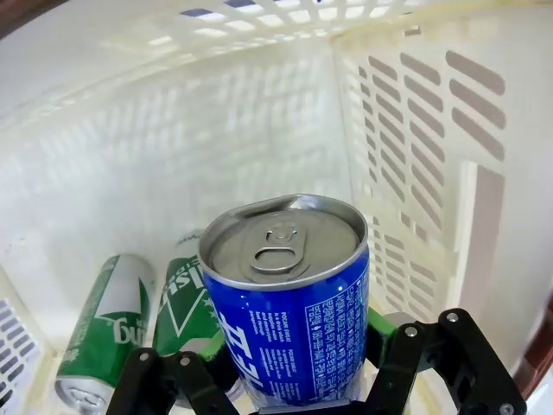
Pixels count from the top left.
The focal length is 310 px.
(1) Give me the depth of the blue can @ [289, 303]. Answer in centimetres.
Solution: It's about 8.4 cm away.
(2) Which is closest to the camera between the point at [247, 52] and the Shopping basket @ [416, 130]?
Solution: the Shopping basket @ [416, 130]
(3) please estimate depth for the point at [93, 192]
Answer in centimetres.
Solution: Around 22.0 cm.
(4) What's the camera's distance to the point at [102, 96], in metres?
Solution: Somewhere near 0.192 m.
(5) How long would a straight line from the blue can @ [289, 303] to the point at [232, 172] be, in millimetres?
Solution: Close to 163 mm.
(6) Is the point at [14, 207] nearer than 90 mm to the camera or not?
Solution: Nope
